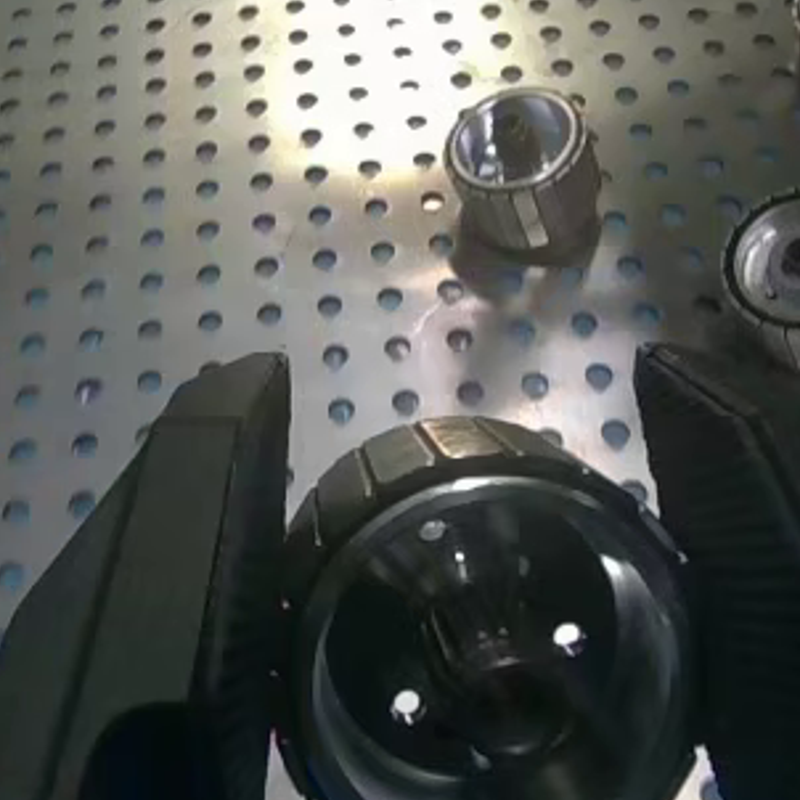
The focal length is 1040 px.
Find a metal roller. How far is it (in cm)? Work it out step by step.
Position in the image: (488, 650)
Opposite edges: (287, 654), (692, 654)
Size in pixels = 692 - 287 = 405 px
Actual size ≈ 3.3 cm
Depth = focal length × actual size / size in pixels = 1040 × 3.3 / 405 = 8.5 cm
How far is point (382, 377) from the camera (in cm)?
24.7
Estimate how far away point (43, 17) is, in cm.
34.0
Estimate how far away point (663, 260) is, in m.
0.26
